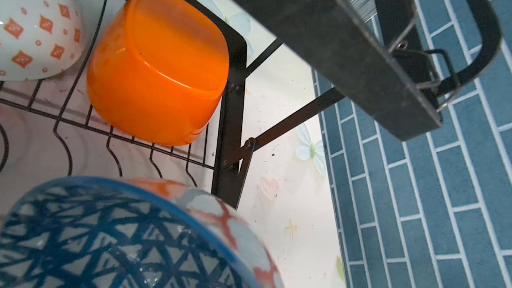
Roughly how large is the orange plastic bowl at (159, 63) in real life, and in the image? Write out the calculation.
Physical size ≈ 12.0 cm
Edge pixels: (123, 131), (197, 10)
Size in the image = √((197 − 123)² + (131 − 10)²) = 142 px
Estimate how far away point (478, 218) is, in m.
0.36
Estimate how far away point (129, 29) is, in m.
0.18
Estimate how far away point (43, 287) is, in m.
0.10
